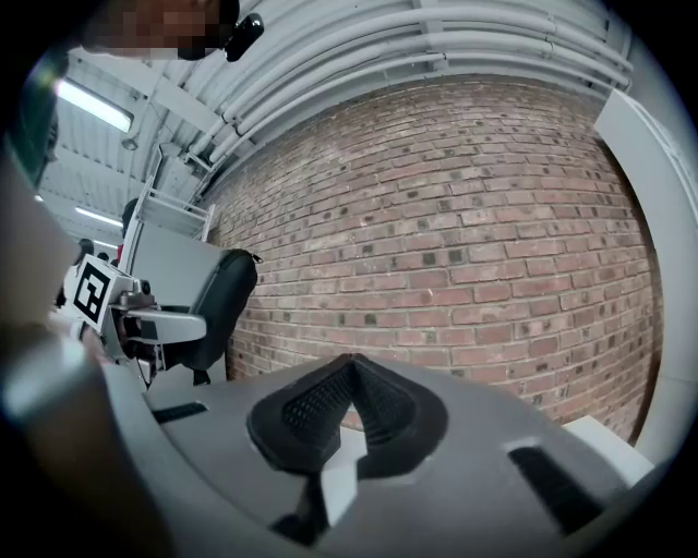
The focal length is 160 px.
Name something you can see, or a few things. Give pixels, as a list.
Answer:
- glasses case (219, 306)

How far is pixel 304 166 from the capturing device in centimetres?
81.1

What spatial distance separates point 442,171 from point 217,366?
4.506ft

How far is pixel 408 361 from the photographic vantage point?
44.8 centimetres

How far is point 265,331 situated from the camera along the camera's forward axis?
704 mm

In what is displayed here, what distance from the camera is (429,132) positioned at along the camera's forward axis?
543 millimetres

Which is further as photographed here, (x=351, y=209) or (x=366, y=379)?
(x=351, y=209)

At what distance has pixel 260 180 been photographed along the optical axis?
1001 millimetres

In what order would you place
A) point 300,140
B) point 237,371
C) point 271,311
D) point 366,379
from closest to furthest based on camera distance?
point 366,379 → point 271,311 → point 237,371 → point 300,140

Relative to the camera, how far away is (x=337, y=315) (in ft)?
1.870

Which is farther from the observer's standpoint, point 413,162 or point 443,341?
point 413,162

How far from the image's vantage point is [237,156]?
4.555 ft

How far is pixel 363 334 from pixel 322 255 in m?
0.334

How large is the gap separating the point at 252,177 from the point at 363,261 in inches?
47.58

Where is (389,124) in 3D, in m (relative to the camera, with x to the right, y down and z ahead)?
(0.192, -0.737, 0.633)

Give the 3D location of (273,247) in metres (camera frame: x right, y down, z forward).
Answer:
(-0.390, -0.134, 0.778)

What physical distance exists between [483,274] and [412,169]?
0.452 metres

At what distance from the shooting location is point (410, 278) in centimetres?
49.1
